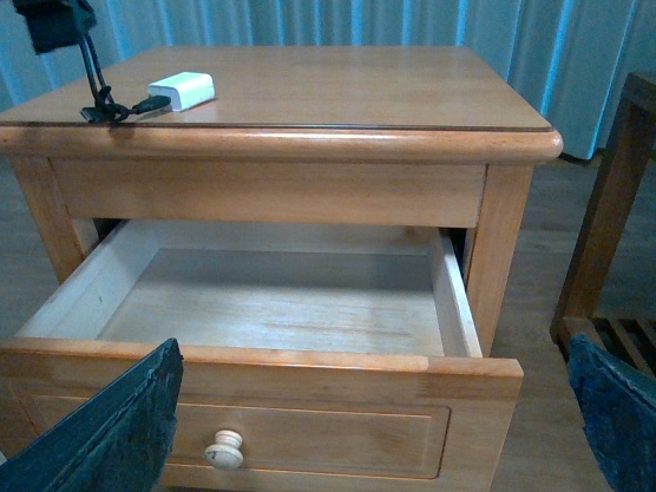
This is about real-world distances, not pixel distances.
Straight-line distance, the spot at (509,177) to the spot at (340,192): 0.14 m.
Measured from the camera, the closer of the spot at (340,192) and the spot at (353,376) is the spot at (353,376).
Between the spot at (48,367) and the spot at (1,460), the distance is 0.53 m.
In camera coordinates, the spot at (362,13) has a depth of 1.38 m.
